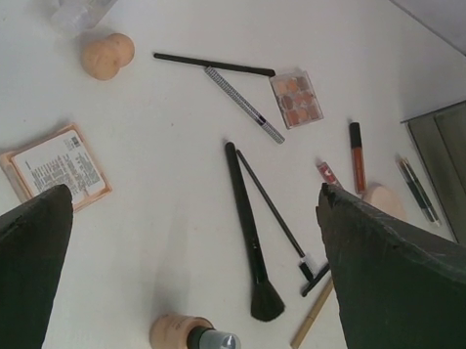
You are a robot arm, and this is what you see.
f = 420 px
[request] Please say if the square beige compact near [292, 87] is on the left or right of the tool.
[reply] Right.
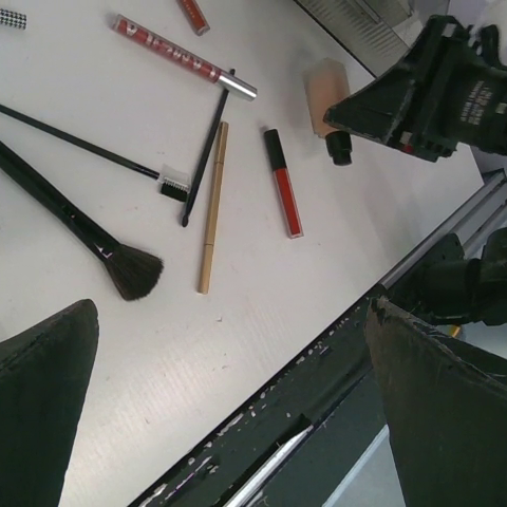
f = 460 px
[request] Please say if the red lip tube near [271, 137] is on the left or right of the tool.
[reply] Right.
